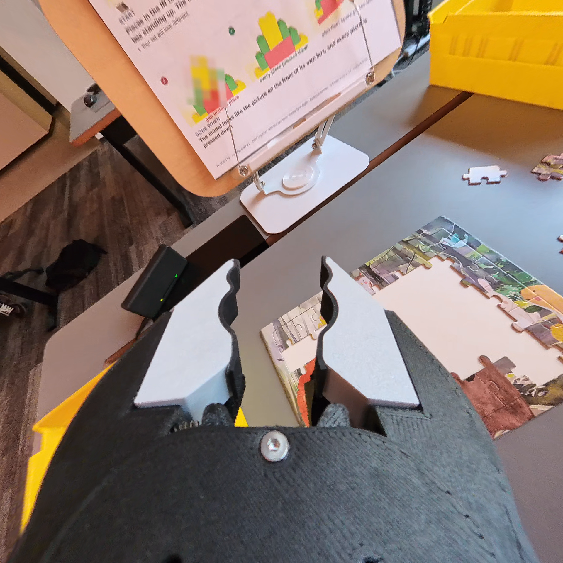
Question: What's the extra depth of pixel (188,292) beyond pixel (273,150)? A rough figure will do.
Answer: Around 0.14 m deeper.

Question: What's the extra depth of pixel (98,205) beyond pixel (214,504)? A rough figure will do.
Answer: Around 2.47 m deeper.

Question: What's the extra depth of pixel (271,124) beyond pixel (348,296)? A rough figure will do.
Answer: Around 0.19 m deeper.

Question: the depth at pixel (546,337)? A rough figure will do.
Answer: It's about 0.23 m away.

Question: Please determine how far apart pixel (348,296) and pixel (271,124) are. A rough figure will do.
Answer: Approximately 0.28 m.

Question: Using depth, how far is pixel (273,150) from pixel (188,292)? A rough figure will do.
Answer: roughly 0.28 m

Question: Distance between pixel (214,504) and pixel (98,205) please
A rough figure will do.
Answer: About 3.25 m apart.

